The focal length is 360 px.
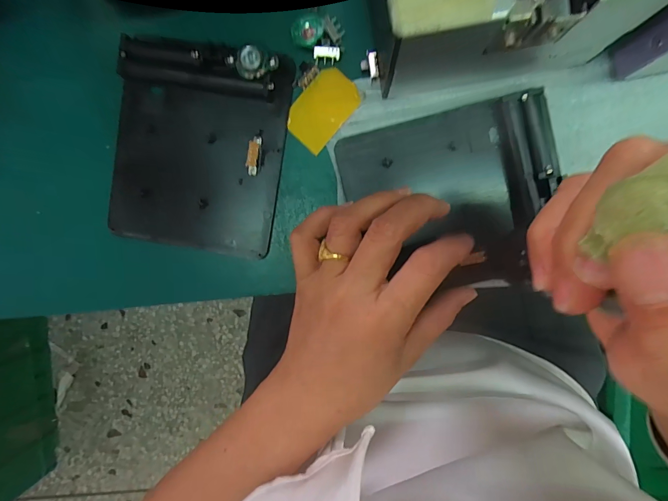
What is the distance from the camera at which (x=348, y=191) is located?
9.27 inches

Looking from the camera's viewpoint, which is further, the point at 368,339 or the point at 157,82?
the point at 157,82

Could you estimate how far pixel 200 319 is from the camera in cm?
101.4

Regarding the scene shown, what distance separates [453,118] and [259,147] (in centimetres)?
12.4

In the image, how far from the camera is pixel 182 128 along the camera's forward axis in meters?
0.236

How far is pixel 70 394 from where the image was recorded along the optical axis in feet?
3.406

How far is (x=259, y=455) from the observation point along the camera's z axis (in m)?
0.214

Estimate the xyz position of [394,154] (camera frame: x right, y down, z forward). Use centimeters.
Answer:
(3.9, -6.2, 23.2)

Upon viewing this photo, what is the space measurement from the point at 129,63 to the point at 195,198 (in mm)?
91

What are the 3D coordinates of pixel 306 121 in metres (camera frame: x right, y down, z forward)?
(-0.018, -0.083, 0.233)

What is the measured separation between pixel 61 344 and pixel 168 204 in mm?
1055

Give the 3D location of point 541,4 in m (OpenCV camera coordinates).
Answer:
(0.090, -0.107, 0.156)

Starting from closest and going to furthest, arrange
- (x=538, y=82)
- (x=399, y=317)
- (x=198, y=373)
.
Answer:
(x=399, y=317) < (x=538, y=82) < (x=198, y=373)

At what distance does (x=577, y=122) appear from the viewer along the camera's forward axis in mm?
225

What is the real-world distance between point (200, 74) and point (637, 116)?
272mm

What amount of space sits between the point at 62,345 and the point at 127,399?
23.4 centimetres

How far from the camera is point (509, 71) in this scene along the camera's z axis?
0.718 feet

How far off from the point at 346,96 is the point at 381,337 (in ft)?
0.498

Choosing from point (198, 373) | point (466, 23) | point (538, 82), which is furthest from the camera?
point (198, 373)

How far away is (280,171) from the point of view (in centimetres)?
23.8

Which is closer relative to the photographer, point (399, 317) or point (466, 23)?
point (466, 23)

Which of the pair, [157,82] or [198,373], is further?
[198,373]

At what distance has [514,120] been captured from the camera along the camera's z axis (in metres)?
0.216
